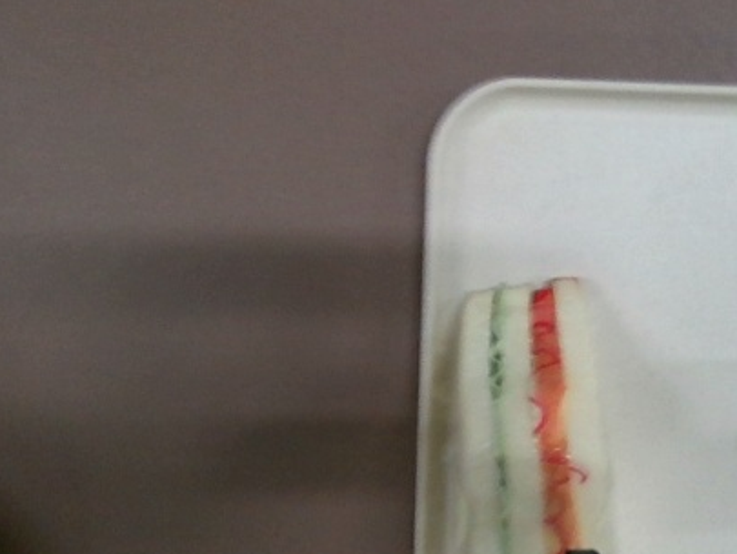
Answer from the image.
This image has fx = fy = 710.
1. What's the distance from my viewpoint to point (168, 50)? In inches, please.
12.4 in
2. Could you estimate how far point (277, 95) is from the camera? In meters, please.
0.307 m
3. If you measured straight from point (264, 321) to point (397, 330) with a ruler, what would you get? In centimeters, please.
5.9 cm
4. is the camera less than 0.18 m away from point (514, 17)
no
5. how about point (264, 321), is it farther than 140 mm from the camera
yes
